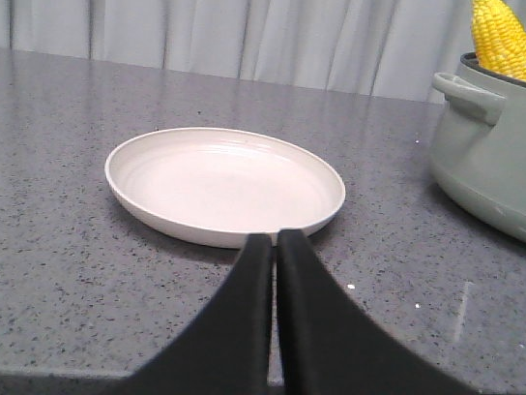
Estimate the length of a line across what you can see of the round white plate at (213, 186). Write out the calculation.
Actual span ≈ 18.7 cm
Opposite edges: (106, 173), (343, 202)
Span in the image = √((343 − 106)² + (202 − 173)²) = 239 px
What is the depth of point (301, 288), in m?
0.088
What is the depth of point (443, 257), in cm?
38.1
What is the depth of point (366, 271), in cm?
34.7
